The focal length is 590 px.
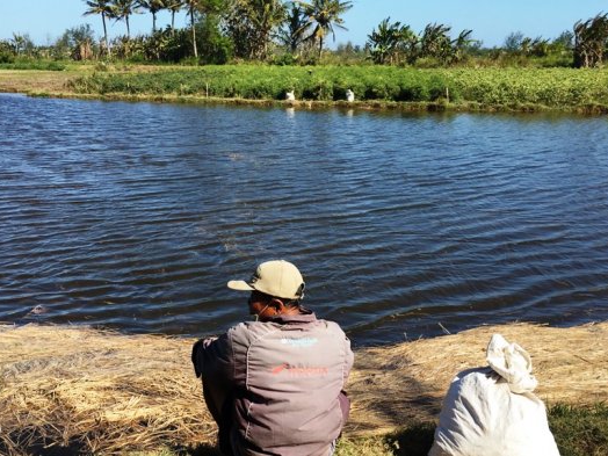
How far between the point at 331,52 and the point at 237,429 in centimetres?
7440

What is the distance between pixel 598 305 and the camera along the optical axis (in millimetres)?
9502

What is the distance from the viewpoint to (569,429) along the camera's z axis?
15.0 feet

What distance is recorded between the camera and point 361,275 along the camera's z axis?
10063 millimetres

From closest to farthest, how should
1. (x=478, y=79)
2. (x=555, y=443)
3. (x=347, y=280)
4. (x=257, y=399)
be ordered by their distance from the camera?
1. (x=257, y=399)
2. (x=555, y=443)
3. (x=347, y=280)
4. (x=478, y=79)

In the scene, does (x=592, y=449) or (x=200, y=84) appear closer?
(x=592, y=449)

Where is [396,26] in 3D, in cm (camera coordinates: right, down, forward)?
(893, -1963, 5829)

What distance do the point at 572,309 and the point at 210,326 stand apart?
5520mm

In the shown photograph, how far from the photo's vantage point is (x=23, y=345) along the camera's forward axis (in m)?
6.79

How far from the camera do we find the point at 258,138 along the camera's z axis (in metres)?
24.5

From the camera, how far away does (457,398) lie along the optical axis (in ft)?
13.7

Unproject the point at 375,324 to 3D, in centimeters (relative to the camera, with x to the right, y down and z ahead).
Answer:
(101, 137, 851)

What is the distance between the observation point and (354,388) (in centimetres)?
596

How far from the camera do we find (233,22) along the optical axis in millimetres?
66842

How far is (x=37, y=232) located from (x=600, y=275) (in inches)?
417

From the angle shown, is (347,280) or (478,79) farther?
(478,79)

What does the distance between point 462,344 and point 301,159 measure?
13390 millimetres

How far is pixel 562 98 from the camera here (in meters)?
36.8

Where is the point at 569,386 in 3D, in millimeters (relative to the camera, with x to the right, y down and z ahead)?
(2534, 1523, 5838)

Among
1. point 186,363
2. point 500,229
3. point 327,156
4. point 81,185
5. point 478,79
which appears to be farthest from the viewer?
point 478,79

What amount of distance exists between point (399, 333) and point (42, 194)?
10.2 meters

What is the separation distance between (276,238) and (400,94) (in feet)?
97.2

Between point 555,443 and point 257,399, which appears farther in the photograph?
point 555,443
